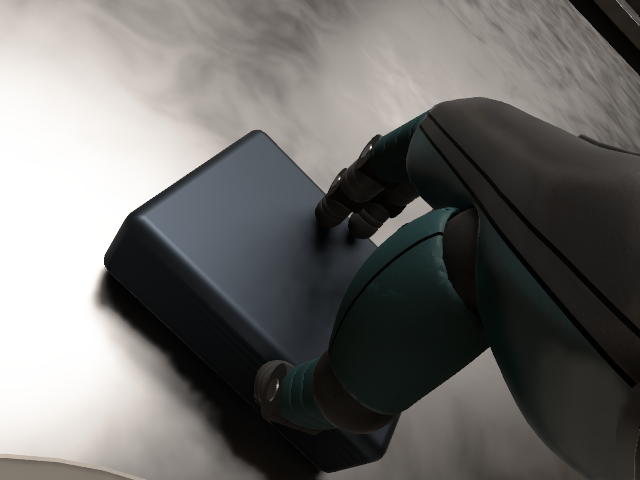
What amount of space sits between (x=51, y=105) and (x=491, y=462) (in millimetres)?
285

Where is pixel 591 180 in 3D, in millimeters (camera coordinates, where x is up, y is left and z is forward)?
(9, -39, 69)

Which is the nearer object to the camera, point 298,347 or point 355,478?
point 298,347

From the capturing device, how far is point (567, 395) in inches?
2.42

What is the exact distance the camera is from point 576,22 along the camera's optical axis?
44.54 inches

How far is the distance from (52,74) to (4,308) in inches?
4.57

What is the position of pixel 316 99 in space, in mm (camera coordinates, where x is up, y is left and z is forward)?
(99, 2, 338)

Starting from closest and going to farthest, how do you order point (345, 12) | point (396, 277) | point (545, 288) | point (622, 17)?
1. point (545, 288)
2. point (396, 277)
3. point (345, 12)
4. point (622, 17)

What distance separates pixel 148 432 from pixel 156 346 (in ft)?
0.105

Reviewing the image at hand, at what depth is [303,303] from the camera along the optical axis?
0.621 feet

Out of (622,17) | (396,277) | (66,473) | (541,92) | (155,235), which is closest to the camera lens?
(396,277)

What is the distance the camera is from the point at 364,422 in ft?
0.359

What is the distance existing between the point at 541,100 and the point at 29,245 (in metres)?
0.657

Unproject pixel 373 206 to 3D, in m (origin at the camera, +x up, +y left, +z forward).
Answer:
(0.015, -0.024, 0.212)

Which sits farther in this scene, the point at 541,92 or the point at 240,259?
the point at 541,92

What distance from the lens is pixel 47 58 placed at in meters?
0.225

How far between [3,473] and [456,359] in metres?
0.122

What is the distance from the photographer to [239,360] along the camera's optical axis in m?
0.180

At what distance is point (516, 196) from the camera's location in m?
0.078

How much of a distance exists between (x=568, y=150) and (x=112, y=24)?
0.256 m

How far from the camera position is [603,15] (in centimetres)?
192.0

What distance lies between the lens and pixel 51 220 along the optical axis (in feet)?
0.620
